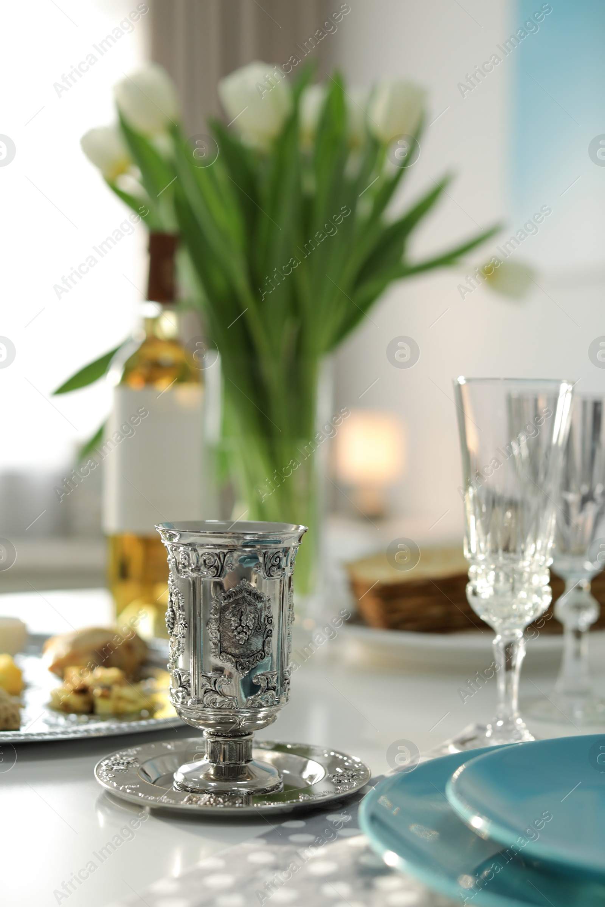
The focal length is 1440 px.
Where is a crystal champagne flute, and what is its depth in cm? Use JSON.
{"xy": [510, 522], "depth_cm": 80.2}
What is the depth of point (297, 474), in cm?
109.4
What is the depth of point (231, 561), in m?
0.701
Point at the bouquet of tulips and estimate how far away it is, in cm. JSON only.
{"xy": [275, 240], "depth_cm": 114.9}
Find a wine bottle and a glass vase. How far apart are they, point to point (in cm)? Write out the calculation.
Wine bottle: at (152, 448), depth ≈ 105.8 cm
Glass vase: at (287, 471), depth ≈ 110.0 cm
Difference across the image ≈ 10.1 cm
Depth difference = 110.0 - 105.8 = 4.2 cm
Straight-line distance = √(difference across the image² + depth difference²) = √(10.1² + 4.2²) = 10.9 cm
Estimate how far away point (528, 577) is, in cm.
80.4
